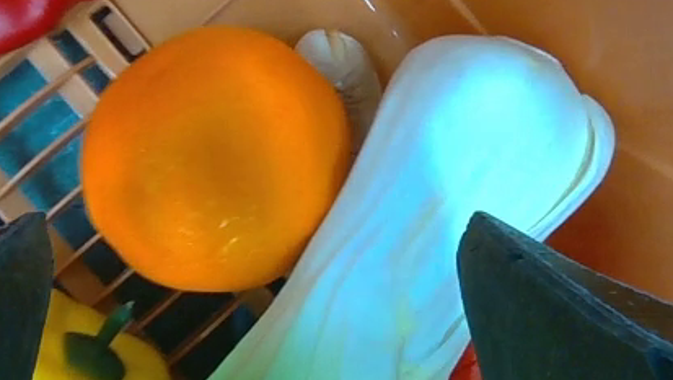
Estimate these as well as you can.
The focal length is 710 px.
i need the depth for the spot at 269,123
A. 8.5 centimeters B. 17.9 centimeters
B. 17.9 centimeters
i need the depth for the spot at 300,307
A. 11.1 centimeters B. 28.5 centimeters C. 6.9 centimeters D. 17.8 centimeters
D. 17.8 centimeters
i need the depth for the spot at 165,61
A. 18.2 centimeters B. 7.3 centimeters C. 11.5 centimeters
A. 18.2 centimeters
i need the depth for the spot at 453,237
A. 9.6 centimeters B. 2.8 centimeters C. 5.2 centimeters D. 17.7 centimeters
D. 17.7 centimeters
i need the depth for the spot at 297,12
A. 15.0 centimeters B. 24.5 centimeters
B. 24.5 centimeters
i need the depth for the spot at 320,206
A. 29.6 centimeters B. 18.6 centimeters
B. 18.6 centimeters
